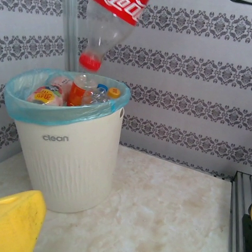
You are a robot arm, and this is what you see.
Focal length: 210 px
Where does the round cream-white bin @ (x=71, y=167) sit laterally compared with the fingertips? 17.2 centimeters left
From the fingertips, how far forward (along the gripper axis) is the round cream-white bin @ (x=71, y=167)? around 30.7 centimeters
